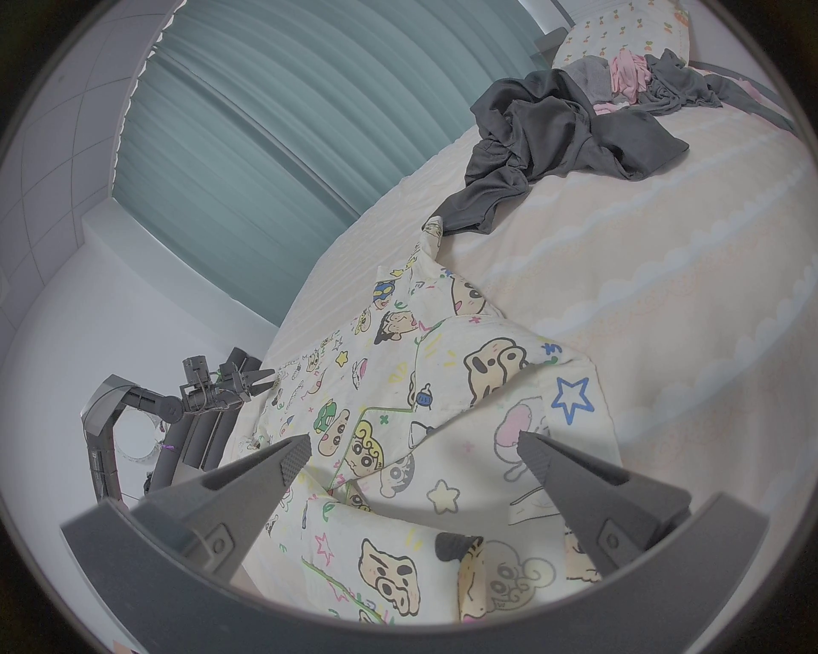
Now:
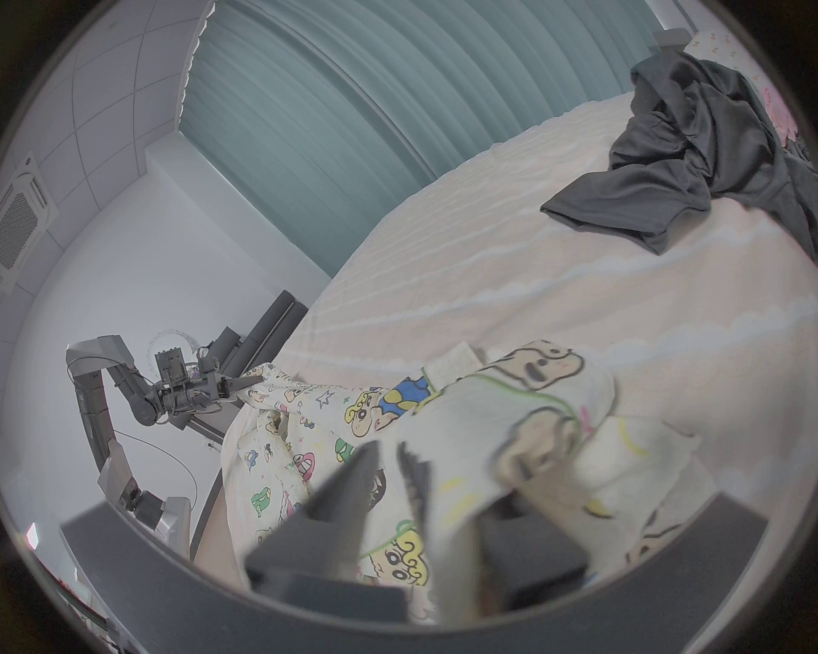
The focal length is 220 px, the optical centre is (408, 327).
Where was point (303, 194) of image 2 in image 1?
[239, 249]
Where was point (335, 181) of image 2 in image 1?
[267, 232]
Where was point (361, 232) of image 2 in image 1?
[299, 277]
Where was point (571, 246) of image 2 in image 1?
[439, 247]
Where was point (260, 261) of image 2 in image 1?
[204, 322]
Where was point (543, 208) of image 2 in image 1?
[424, 228]
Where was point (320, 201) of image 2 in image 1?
[256, 253]
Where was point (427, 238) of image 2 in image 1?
[355, 268]
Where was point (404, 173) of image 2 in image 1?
[329, 217]
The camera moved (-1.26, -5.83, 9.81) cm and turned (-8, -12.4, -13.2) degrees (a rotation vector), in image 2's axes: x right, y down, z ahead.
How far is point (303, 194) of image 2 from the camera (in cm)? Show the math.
In image 1: (239, 249)
Lens distortion: too large to triangulate
Estimated depth ≈ 161.7 cm
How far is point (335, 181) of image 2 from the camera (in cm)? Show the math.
In image 1: (267, 232)
Lens distortion: too large to triangulate
Estimated depth ≈ 144.8 cm
